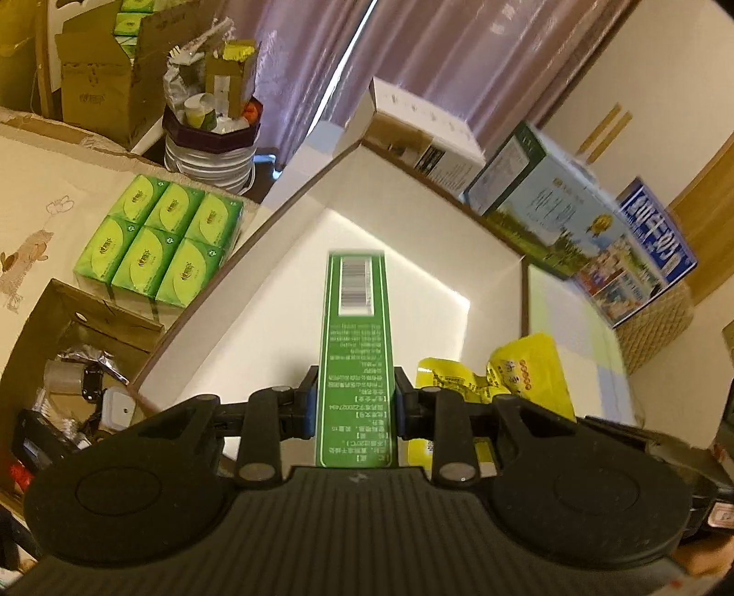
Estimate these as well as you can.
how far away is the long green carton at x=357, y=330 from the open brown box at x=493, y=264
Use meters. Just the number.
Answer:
0.326
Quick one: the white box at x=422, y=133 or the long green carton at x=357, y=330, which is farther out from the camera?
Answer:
white box
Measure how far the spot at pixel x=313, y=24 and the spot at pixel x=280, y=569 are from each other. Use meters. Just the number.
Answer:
1.522
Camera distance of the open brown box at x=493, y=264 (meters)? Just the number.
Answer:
0.412
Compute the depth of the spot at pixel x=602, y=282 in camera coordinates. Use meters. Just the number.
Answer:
0.639
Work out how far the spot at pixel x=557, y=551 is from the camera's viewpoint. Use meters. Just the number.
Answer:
0.035
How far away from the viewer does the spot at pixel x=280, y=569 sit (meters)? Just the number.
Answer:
0.037
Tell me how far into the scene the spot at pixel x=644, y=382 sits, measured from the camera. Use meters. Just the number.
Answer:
0.884
